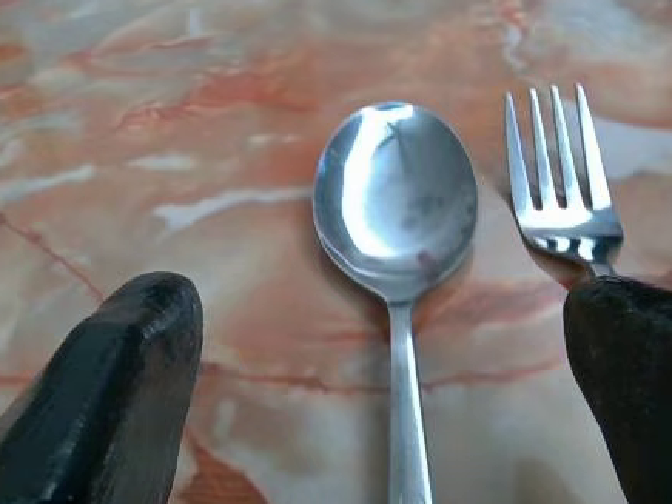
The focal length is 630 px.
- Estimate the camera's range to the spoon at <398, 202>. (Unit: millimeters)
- 156 mm
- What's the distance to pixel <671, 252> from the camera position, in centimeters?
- 15.6 cm
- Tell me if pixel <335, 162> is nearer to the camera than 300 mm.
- yes
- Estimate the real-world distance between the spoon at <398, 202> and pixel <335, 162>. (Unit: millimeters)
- 21 mm
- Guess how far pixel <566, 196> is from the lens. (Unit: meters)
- 0.169 m
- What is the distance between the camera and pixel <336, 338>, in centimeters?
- 14.6 cm
